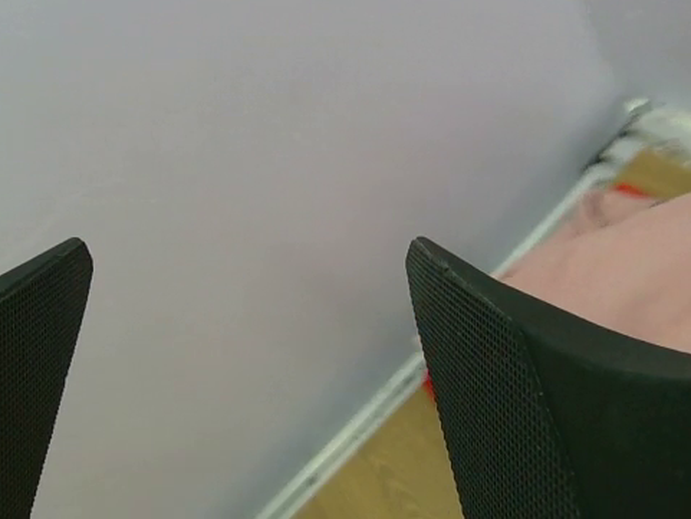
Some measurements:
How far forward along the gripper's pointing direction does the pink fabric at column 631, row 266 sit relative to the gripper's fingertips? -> Around 10.0 cm forward.
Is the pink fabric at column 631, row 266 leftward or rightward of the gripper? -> From what I can see, right.
